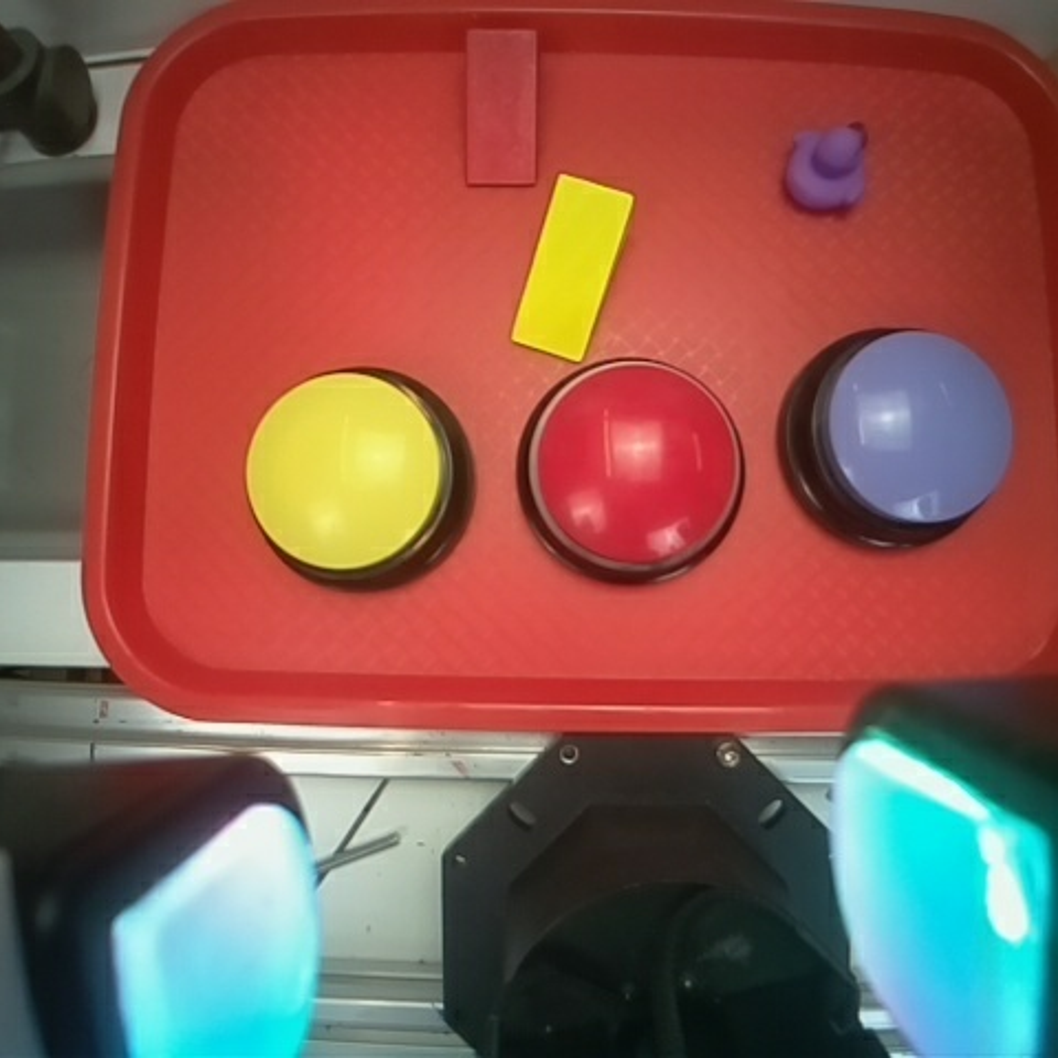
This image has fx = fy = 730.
Input: To make space for a caption beside the lavender-blue button at column 902, row 430, away from the yellow button at column 351, row 474, should the image be padded on the right or left edge?
Output: right
Input: If you edit the photo so the red button at column 633, row 466 and the purple duck trade places, would the red button at column 633, row 466 then be on the left or right of the purple duck?
Output: right
Input: If this photo were flipped top to bottom, would the red wedge at column 499, row 104 appear to the right or left of the purple duck?
Output: left
Input: If someone said the yellow button at column 351, row 474 is to the right of the yellow wedge at column 574, row 265 in this photo, would they be right?
Output: no
Input: To drag the lavender-blue button at column 902, row 430 toward the centre of the photo, which way should it be pulled, left or right?
Output: left
